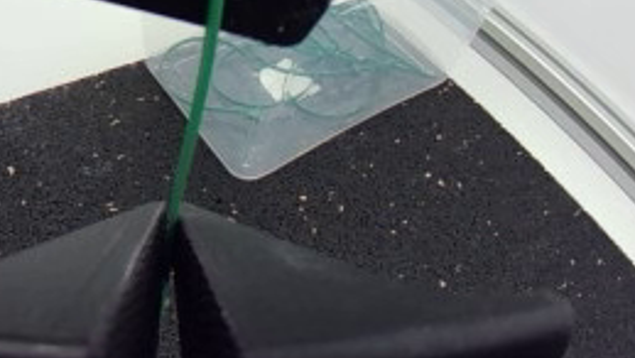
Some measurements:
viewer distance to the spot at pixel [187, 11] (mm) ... 68
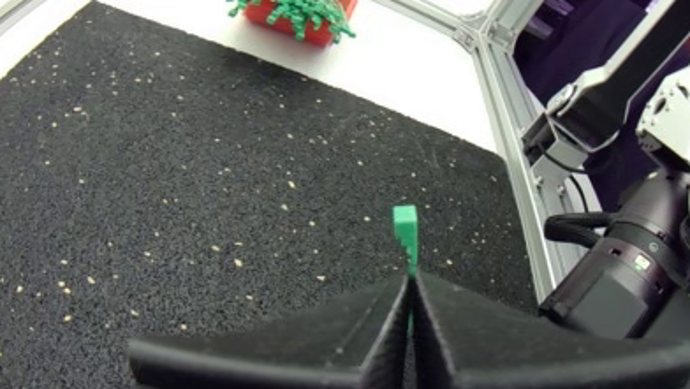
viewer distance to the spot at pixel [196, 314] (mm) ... 244
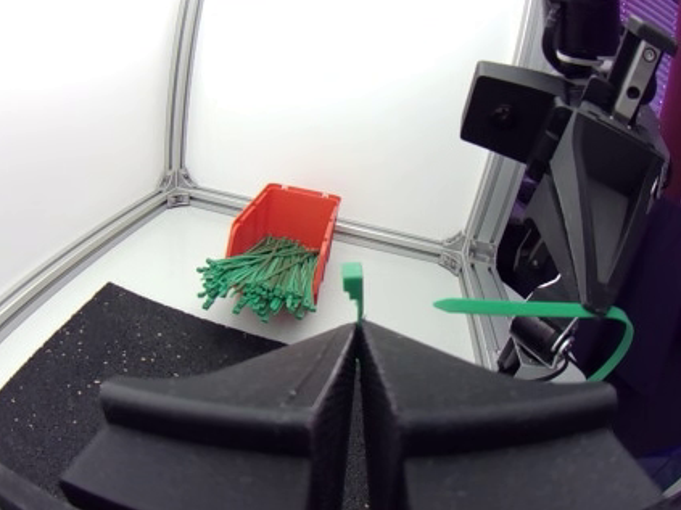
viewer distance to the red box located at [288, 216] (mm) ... 698
